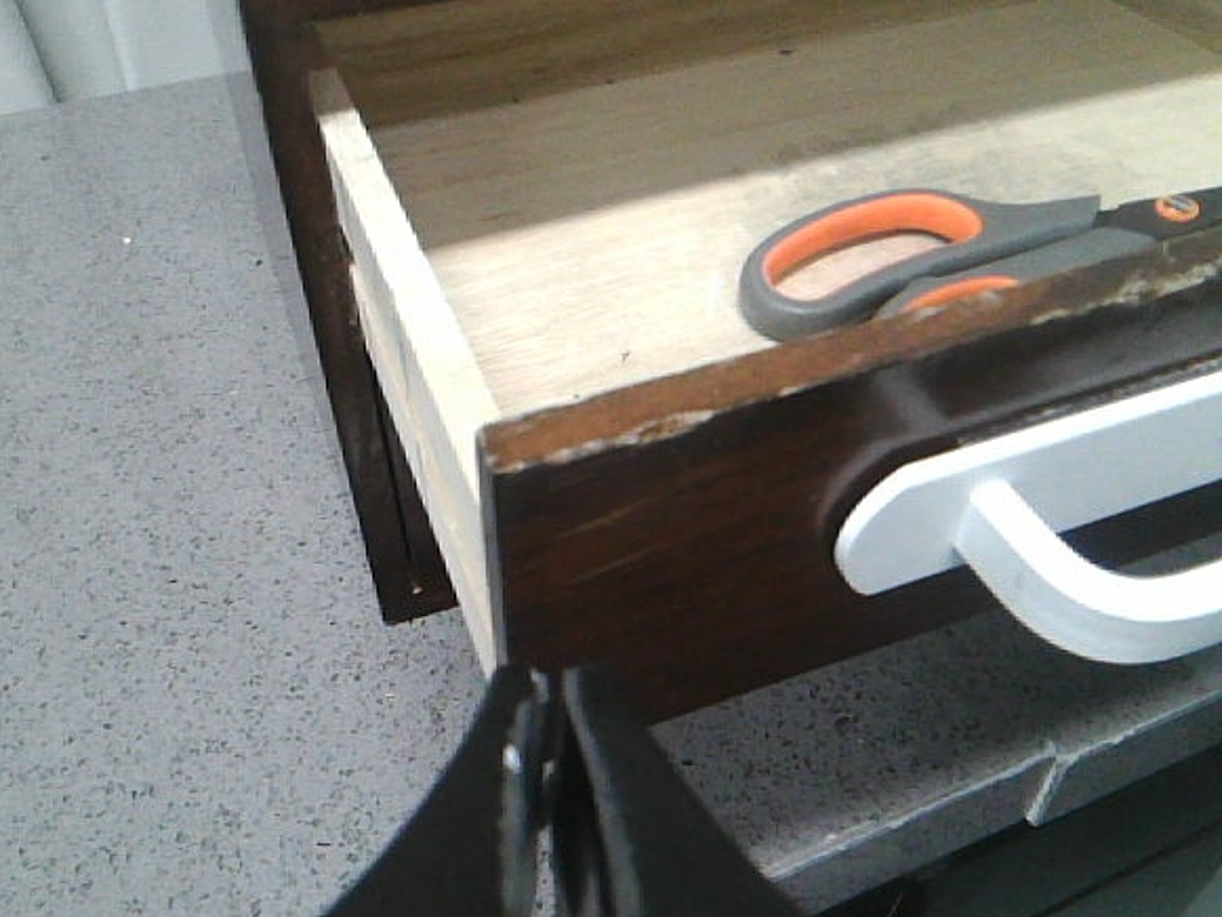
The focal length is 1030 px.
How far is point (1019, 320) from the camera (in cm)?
15.5
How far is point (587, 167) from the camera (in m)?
0.33
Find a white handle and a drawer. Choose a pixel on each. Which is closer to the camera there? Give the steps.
White handle: pixel (1052, 512), depth ~ 18.0 cm
Drawer: pixel (697, 528), depth ~ 16.0 cm
Comparison: 16.0 < 18.0
Closer: drawer
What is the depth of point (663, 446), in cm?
14.5
